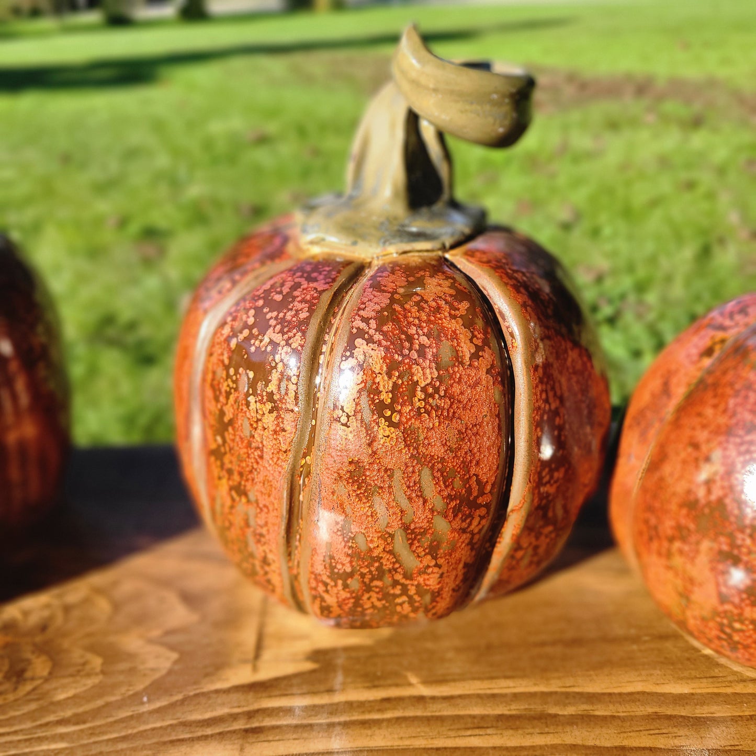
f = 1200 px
> How wide does the pumpkin stem located at [417, 156] measure? Report lengths in millimeters.
About 52 mm
> Does the ceramic pumpkin located at [393, 377] have a width larger than 200 mm? (Y/N)
N
> What is the maximum extent of the pumpkin stem located at [417, 156]? Report lengths in millimeters.
About 78 mm
> Along the viewing direction, how far away is the pumpkin stem located at [417, 156]? Report lengths in millimeters.
About 423 mm
> Where along the depth axis is the ceramic pumpkin located at [393, 377], counting from the camera? Report lengths in millimeters.
About 368 mm
